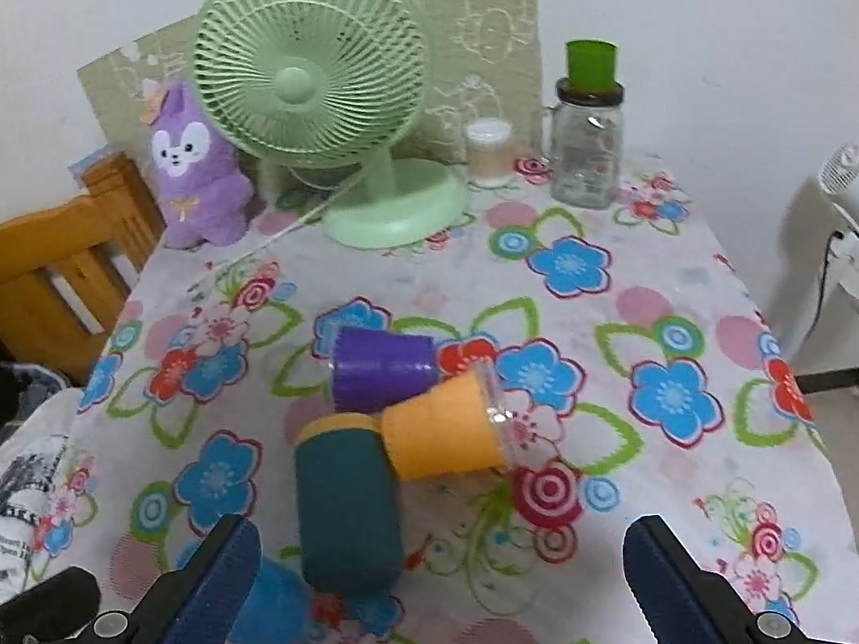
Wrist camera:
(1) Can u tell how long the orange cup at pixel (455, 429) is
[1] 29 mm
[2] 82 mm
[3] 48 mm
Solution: 2
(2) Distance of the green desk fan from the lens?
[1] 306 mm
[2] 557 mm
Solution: 1
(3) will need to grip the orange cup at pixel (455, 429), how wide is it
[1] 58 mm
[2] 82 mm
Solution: 1
